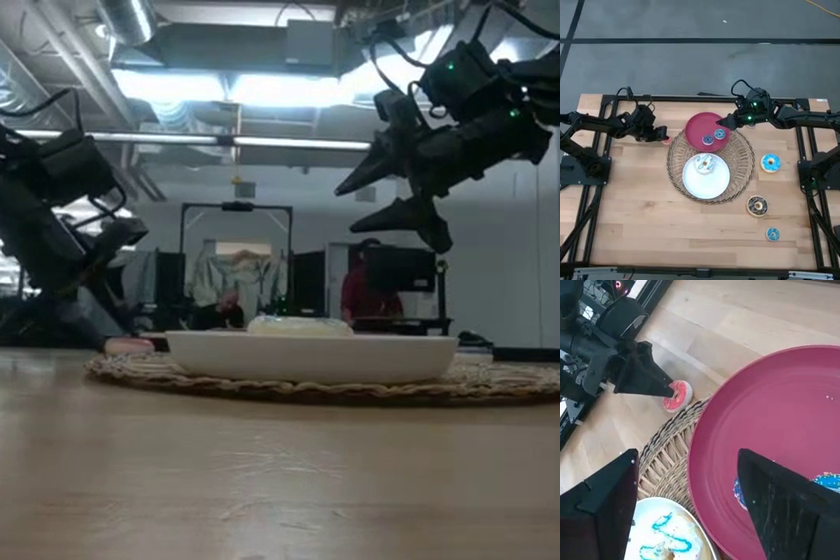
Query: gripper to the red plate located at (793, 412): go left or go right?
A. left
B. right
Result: B
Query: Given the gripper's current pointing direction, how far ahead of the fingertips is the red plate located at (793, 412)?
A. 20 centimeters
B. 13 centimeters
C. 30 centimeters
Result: B
